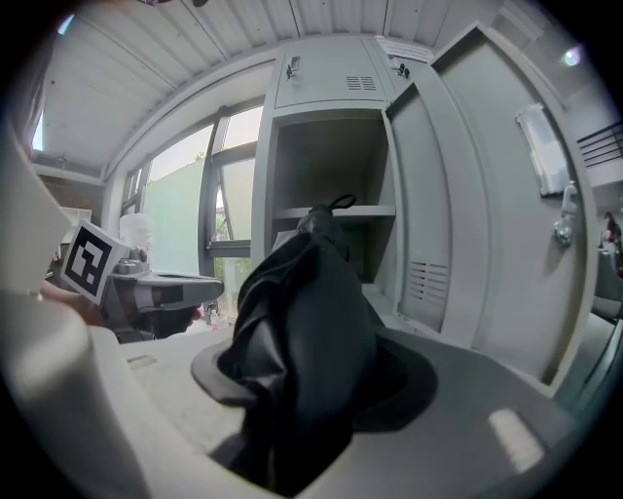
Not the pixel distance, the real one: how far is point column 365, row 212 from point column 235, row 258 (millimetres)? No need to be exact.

about 1184 mm

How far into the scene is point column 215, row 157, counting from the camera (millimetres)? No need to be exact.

about 1065 mm

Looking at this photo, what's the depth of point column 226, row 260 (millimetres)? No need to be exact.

about 1207 mm

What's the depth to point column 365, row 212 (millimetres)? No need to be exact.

about 296 mm

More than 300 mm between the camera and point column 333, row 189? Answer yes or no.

yes

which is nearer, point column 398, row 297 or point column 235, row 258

point column 398, row 297

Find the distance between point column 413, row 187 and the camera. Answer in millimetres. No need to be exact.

about 210 mm

